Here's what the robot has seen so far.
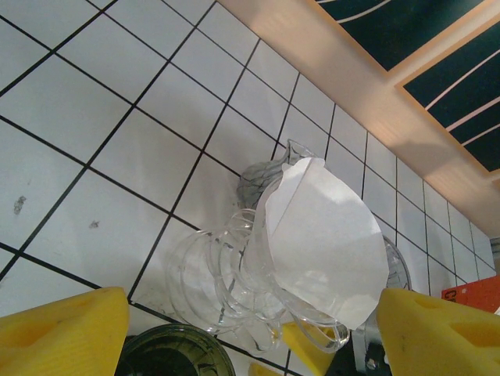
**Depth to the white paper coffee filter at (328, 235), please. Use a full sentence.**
The range from the camera to the white paper coffee filter at (328, 235) is 9.3 inches.

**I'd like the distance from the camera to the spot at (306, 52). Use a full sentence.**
The distance between the lens and the spot at (306, 52) is 22.6 inches.

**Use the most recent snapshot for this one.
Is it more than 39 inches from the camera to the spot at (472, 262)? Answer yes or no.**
No

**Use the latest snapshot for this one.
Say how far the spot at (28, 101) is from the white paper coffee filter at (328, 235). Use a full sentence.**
A string stretched from the spot at (28, 101) to the white paper coffee filter at (328, 235) would measure 12.4 inches.

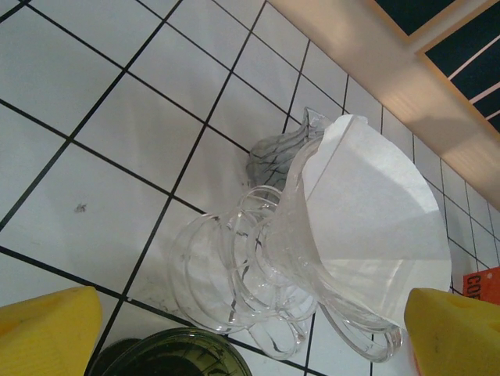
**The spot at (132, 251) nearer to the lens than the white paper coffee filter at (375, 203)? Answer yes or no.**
No

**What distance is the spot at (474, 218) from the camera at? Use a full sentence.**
The spot at (474, 218) sits 26.7 inches from the camera.

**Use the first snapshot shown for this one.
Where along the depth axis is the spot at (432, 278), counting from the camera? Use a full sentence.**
The image puts the spot at (432, 278) at a depth of 23.6 inches.

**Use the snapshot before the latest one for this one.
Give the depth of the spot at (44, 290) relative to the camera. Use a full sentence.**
From the lens, the spot at (44, 290) is about 10.2 inches away.

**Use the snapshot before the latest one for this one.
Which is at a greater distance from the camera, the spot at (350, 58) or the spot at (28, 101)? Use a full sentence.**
Of the spot at (350, 58) and the spot at (28, 101), the more remote from the camera is the spot at (350, 58).

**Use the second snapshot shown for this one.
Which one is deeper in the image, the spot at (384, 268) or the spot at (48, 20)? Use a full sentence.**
Comparing the spot at (48, 20) with the spot at (384, 268), the object at greater depth is the spot at (48, 20).

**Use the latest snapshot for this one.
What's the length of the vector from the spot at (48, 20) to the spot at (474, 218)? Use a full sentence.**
Taking depth into account, the spot at (48, 20) and the spot at (474, 218) are 32.4 inches apart.

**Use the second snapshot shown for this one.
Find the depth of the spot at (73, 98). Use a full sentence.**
The camera's distance to the spot at (73, 98) comes out to 10.9 inches.

